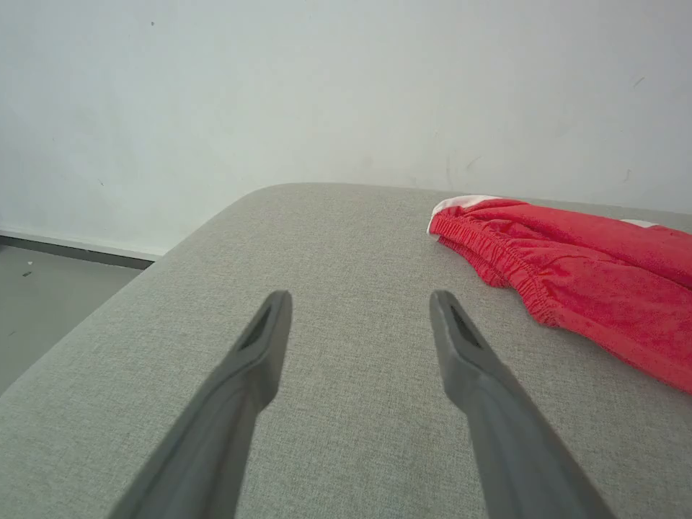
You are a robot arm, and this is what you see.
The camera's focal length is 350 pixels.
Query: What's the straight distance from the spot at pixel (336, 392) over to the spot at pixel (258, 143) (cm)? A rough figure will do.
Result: 58 cm
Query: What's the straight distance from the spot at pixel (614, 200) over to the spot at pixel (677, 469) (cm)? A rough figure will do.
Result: 49 cm
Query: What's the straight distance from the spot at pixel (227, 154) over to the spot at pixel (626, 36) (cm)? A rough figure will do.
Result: 68 cm
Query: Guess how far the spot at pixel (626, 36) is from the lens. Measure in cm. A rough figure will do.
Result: 41 cm
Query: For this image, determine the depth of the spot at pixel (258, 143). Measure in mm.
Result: 691 mm
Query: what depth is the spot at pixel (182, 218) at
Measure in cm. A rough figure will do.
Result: 89 cm
